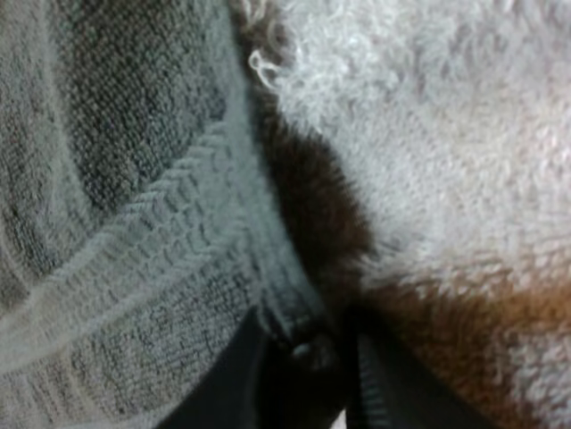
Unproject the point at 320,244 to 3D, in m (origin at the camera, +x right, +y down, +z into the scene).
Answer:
(0.006, 0.004, 0.113)

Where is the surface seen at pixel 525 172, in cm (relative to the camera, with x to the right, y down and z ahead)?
(3.9, -0.9, 9.2)

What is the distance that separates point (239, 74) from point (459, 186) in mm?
49

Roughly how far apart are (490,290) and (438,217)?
0.054ft

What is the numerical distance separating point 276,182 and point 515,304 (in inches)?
2.03

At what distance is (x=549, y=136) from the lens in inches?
3.49

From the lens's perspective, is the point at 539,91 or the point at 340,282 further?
the point at 340,282

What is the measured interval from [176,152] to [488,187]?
70 millimetres

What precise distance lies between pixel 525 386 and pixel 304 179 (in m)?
0.058

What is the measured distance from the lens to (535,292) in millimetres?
97

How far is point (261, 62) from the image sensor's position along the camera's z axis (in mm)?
111

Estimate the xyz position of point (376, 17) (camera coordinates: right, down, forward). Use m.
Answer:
(0.016, -0.038, 0.101)

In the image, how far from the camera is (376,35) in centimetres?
10.2

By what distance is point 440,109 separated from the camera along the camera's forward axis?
99 mm

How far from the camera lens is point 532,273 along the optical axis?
96 mm

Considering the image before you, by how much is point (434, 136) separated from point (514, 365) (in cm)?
4.5

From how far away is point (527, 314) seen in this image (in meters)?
0.099

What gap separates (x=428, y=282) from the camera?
109 mm

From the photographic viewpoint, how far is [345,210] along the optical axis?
0.111 meters
